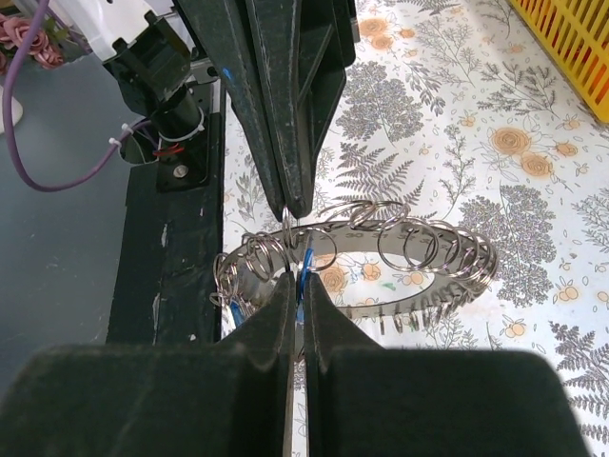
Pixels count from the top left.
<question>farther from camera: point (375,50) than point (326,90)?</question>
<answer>yes</answer>
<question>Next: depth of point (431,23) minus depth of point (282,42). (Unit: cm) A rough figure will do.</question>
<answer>42 centimetres</answer>
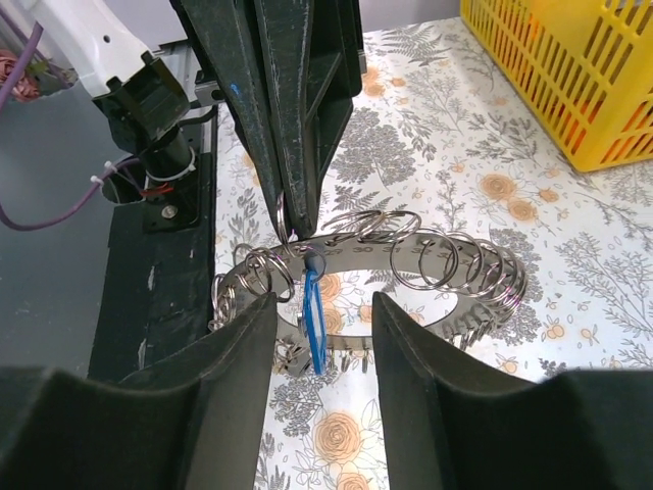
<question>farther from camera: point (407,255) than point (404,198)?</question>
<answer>no</answer>
